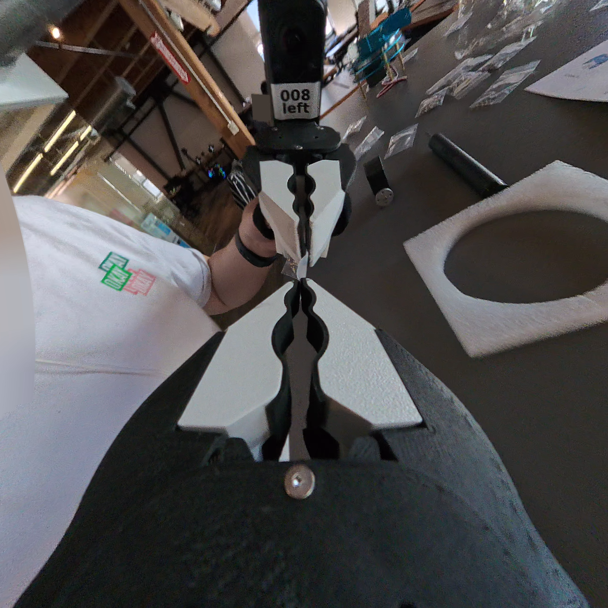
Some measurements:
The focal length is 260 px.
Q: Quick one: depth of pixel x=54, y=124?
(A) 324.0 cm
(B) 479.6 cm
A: A
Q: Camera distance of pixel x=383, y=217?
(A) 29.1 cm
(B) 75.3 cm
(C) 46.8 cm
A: A
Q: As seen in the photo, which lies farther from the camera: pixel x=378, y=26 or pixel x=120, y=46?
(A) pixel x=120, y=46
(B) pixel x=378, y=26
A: A
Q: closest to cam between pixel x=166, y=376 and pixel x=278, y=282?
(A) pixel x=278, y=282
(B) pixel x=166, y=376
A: B
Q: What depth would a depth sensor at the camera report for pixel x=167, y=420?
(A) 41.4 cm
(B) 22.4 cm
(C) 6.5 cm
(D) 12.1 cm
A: C
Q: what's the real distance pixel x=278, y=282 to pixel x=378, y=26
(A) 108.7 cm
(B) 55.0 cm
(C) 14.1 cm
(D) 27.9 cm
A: B
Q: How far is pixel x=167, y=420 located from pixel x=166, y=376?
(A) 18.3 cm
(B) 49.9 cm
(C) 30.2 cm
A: A
